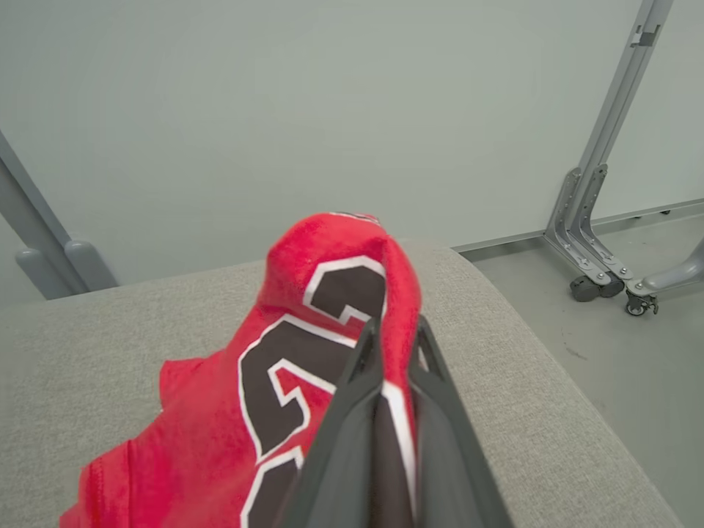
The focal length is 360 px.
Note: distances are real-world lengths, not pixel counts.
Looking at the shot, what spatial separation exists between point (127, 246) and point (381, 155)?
0.431m

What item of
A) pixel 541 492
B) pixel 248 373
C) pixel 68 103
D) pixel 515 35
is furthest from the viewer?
pixel 515 35

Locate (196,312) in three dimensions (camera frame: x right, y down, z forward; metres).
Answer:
(-0.117, 0.038, 0.286)

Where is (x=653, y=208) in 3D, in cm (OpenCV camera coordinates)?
(76.3, -14.4, 84.6)

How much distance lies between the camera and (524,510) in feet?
0.533

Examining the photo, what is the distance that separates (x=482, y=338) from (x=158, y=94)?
497 millimetres

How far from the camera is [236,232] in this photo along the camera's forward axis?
63.9 cm

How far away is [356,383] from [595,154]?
0.828m

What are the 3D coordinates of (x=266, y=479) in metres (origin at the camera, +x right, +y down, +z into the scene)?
(-0.024, 0.062, 0.102)

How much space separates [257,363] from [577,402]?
7.93 inches

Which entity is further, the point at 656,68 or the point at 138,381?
the point at 656,68

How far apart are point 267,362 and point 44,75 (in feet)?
1.771

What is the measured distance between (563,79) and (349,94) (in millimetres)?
364

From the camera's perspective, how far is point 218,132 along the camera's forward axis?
54.0 centimetres

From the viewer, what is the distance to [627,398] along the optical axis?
0.537 meters

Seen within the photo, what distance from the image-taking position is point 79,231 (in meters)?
0.579

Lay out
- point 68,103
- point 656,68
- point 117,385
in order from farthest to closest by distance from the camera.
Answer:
point 656,68 → point 68,103 → point 117,385

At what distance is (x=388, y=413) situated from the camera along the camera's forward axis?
0.067 m

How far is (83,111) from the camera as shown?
1.614 feet

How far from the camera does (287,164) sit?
58.8cm

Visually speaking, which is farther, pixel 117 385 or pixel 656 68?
pixel 656 68

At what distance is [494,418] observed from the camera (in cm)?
20.6
